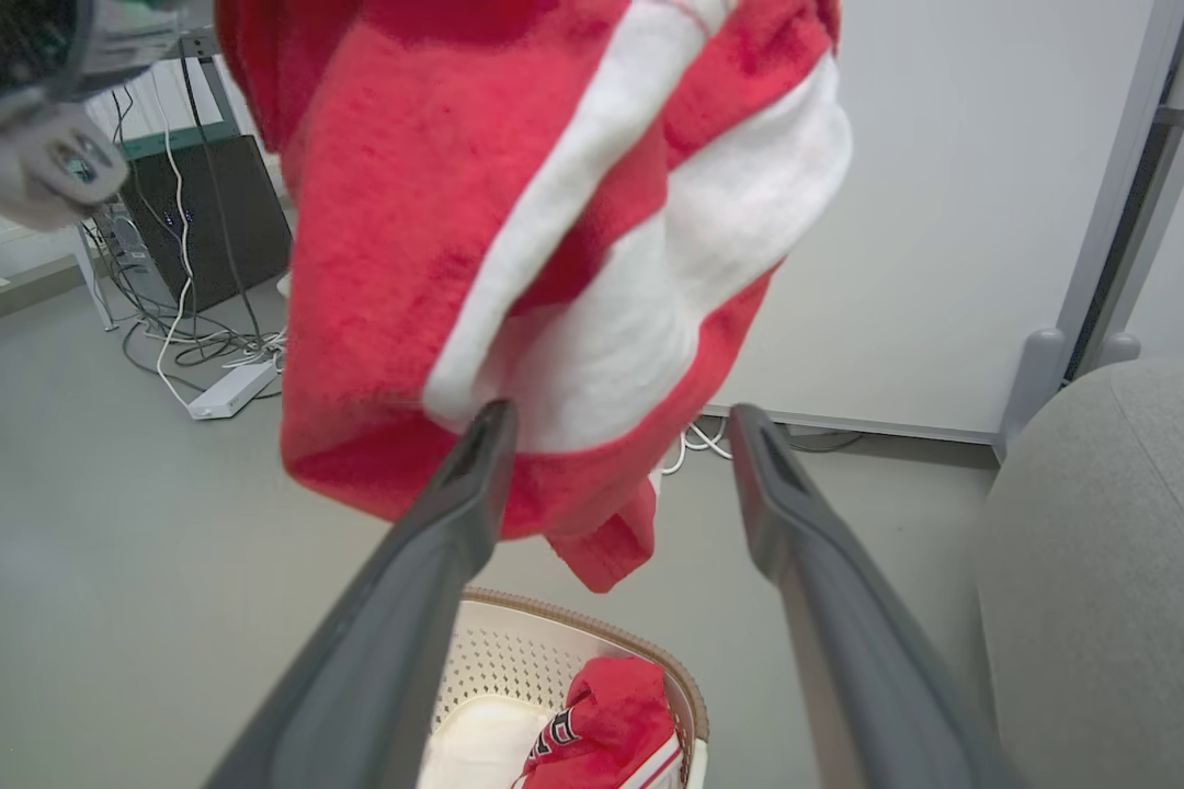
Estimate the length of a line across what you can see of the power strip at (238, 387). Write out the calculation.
True size ≈ 20.1 cm
Edge pixels: (197, 420), (271, 362)
Apparent size = √((271 − 197)² + (420 − 362)²) = 94 px
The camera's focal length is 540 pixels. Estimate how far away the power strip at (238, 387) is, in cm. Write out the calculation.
Depth = focal length × true size / apparent size = 540 × 20.1 / 94 = 115.5 cm
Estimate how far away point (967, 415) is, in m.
0.727
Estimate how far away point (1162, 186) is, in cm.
52.5
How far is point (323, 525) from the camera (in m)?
0.808
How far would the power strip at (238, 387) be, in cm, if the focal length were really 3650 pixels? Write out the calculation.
Depth = focal length × true size / apparent size = 3650 × 20.1 / 94 = 780.5 cm
